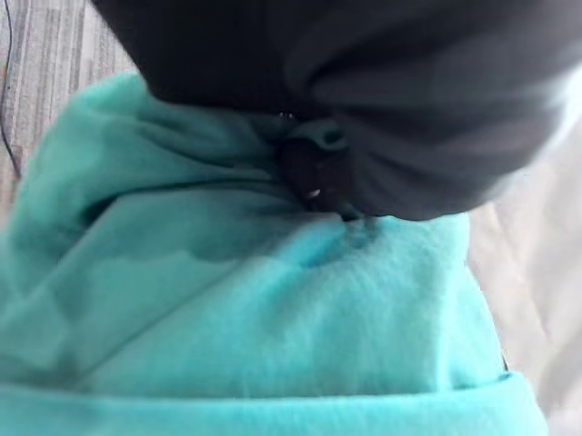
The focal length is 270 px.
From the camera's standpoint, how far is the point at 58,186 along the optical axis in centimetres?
7.0

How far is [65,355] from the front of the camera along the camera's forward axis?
0.199ft

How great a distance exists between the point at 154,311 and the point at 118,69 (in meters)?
0.693

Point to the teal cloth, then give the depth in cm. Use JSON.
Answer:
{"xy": [255, 327], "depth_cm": 7.0}

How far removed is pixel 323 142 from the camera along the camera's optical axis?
7.5 cm

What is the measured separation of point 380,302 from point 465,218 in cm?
4.5

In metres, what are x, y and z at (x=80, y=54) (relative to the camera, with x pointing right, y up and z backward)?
(-0.428, 0.338, -0.531)

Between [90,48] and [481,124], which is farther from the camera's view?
[90,48]

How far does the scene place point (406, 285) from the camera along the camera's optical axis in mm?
81

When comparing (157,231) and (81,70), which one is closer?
(157,231)

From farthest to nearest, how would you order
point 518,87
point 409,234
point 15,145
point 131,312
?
1. point 15,145
2. point 409,234
3. point 131,312
4. point 518,87

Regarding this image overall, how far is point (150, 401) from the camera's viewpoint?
0.059 meters

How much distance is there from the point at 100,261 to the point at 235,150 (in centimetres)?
4.4

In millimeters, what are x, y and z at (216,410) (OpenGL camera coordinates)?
(-19, -42, -63)

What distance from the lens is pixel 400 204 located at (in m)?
0.072

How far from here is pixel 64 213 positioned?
71 mm

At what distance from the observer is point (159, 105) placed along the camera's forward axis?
0.072 m
